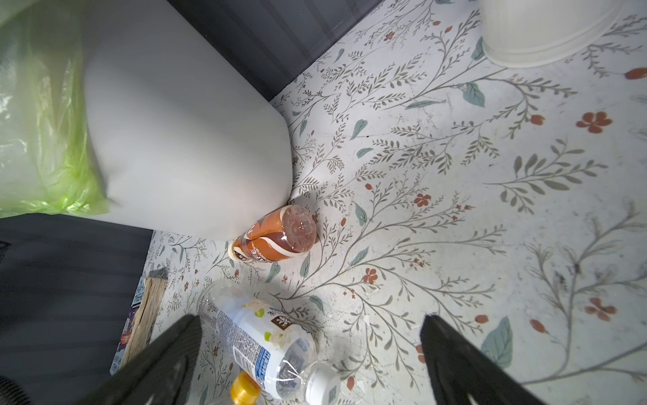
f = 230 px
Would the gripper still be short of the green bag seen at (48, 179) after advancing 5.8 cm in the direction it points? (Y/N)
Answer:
Y.
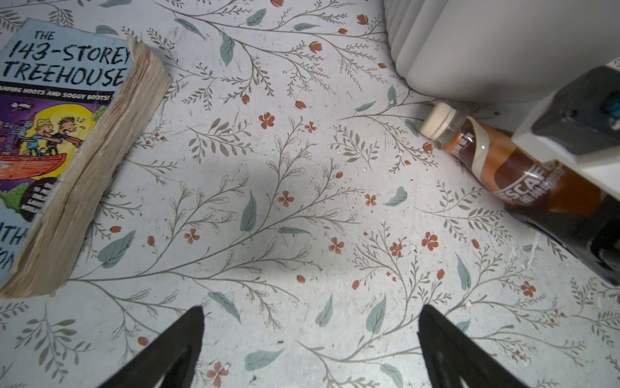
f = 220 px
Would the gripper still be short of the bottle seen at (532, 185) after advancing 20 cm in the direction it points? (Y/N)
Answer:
N.
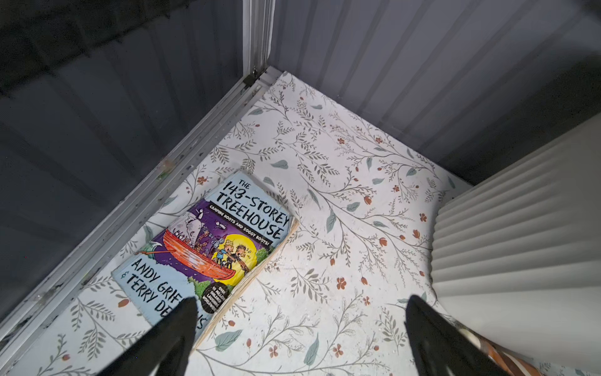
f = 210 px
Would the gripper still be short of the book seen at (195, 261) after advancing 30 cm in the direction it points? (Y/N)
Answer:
N.
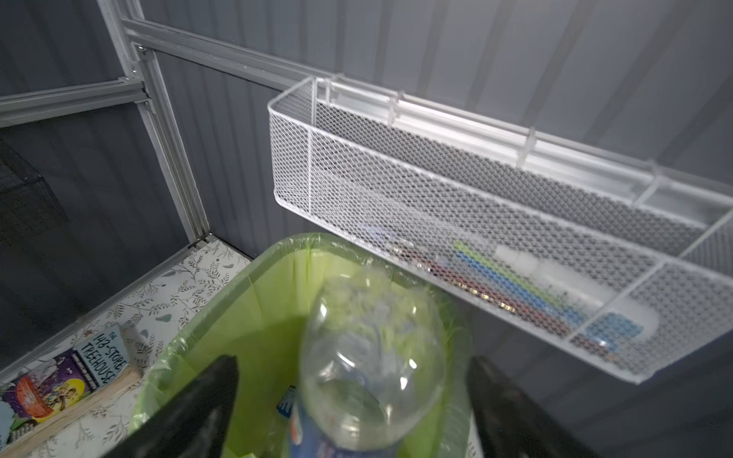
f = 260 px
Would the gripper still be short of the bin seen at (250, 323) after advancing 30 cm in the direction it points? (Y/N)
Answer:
N.
